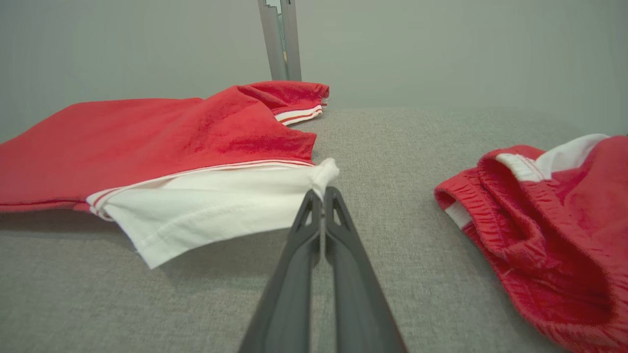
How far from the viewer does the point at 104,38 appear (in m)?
0.566

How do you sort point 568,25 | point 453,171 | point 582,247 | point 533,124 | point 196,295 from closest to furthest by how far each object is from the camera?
point 582,247 → point 196,295 → point 453,171 → point 533,124 → point 568,25

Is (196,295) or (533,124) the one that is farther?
(533,124)

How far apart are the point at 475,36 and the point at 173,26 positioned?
0.684m

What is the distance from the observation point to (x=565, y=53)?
52.8cm

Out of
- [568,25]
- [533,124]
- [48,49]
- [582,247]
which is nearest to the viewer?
[582,247]

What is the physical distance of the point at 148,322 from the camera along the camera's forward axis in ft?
0.446

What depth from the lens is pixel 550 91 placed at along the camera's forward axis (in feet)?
1.915

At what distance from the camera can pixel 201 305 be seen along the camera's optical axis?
142 millimetres

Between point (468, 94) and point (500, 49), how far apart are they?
113mm

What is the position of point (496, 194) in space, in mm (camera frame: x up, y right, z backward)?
(-13, 118, -152)

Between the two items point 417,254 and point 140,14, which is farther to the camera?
point 140,14

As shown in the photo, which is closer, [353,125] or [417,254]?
[417,254]

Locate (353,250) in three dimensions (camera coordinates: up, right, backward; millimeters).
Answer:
(-22, 12, -71)

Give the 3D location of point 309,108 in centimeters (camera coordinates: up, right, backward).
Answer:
(8.7, -0.4, -31.9)

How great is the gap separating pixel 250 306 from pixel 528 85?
0.783m

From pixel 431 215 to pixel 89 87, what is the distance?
89.2 cm

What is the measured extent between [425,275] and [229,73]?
2.048 feet

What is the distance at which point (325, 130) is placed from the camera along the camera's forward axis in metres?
0.291

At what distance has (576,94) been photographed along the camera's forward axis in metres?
0.581

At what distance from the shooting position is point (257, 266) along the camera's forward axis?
15.9 centimetres

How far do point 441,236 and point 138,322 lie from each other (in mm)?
199

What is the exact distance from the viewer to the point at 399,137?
0.274 metres
